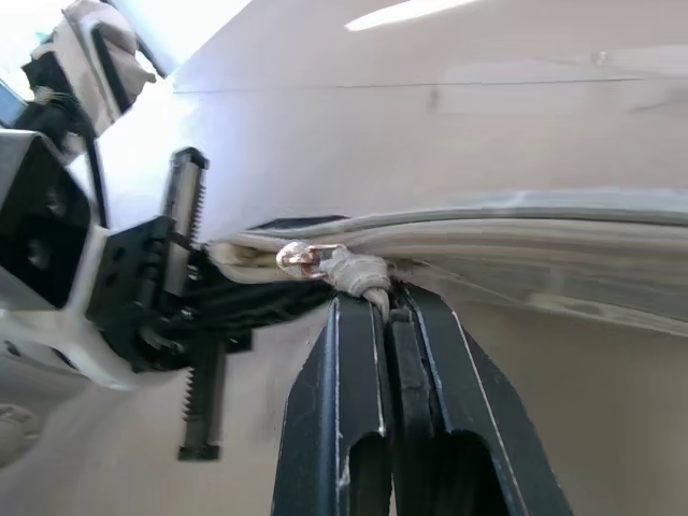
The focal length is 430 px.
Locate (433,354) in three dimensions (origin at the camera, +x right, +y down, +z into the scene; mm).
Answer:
(15, 15, 66)

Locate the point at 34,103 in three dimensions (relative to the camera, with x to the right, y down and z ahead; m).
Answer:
(-0.112, -0.057, 0.155)

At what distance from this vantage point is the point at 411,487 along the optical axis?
6.1 cm

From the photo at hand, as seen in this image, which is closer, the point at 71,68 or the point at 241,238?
the point at 241,238

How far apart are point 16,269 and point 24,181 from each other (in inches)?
0.98

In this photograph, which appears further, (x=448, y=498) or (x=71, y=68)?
(x=71, y=68)

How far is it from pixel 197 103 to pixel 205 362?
1.428 feet

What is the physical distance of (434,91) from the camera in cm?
30.4

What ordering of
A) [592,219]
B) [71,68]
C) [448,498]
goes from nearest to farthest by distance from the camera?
[448,498]
[592,219]
[71,68]

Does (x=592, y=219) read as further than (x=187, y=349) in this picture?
No

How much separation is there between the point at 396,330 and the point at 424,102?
26.5cm

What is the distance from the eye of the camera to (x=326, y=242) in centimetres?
10.5

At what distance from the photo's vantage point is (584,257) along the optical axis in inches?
3.25

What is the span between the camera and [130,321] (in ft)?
0.469

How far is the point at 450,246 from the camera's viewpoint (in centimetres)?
9.1

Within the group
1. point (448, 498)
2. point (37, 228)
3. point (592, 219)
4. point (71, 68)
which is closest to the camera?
point (448, 498)

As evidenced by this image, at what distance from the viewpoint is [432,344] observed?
2.67 inches

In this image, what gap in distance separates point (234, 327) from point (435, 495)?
0.359ft

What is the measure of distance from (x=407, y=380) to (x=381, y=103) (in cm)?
29.5

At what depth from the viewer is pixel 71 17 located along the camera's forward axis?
91.0 centimetres

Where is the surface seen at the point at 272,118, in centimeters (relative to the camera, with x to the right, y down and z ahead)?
(-6.0, -12.8, 39.0)

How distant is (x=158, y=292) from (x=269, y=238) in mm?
49

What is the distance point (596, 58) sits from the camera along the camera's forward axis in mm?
255
